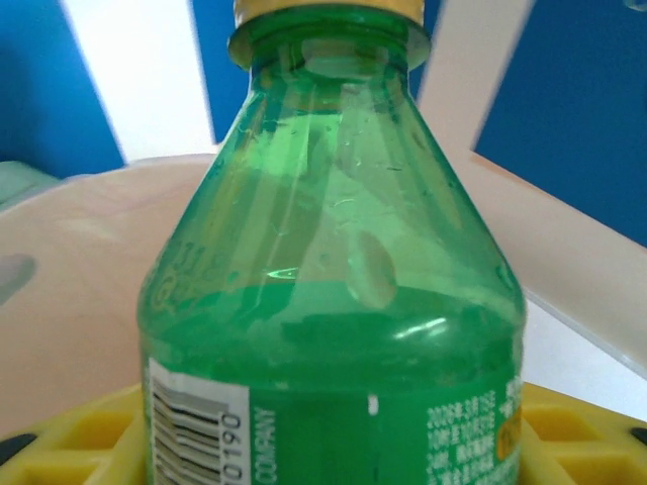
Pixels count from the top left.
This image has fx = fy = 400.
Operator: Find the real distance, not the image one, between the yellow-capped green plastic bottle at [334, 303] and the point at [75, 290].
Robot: About 0.312 metres
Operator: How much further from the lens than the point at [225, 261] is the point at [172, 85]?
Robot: About 0.416 metres
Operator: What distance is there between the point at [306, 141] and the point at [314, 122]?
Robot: About 0.004 metres
